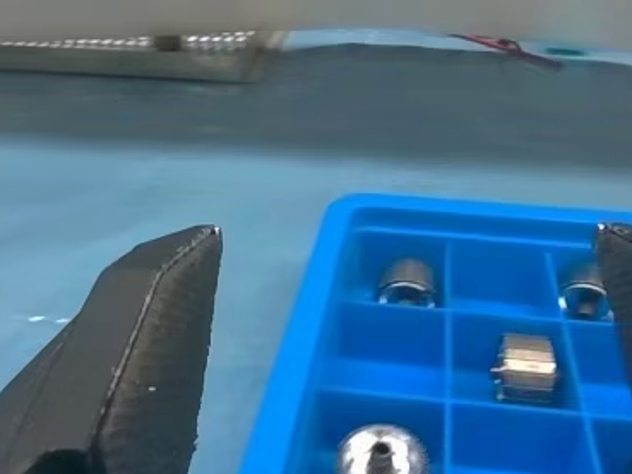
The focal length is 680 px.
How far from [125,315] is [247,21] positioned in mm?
685

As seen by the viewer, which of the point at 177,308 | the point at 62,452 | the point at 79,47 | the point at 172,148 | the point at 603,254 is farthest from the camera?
the point at 79,47

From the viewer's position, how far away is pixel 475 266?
0.34 metres

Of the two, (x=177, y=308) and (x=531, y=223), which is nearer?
(x=177, y=308)

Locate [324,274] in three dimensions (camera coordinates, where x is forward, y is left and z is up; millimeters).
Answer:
(292, -4, -16)

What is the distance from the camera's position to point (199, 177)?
0.49m

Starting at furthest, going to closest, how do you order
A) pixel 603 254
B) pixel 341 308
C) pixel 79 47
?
pixel 79 47 > pixel 341 308 > pixel 603 254

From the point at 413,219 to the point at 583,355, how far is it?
0.10m

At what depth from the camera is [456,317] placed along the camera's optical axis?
0.978 ft

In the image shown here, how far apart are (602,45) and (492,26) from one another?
117 mm

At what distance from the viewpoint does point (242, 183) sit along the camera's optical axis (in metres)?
0.49

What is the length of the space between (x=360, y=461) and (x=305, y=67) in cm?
52.8

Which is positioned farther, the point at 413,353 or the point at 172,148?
the point at 172,148

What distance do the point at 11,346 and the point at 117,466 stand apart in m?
0.31

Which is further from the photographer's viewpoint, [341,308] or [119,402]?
[341,308]

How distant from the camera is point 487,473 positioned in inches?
10.07

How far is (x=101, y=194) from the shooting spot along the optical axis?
18.73 inches

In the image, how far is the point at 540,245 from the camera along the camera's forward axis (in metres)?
0.33

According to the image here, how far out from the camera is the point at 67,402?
6.6 cm

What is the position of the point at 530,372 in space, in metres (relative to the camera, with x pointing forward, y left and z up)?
(0.272, -0.086, -0.054)

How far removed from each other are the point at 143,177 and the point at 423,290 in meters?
0.26

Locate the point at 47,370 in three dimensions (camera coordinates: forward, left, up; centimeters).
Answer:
(7.0, 2.7, -1.3)

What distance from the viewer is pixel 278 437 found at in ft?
0.71
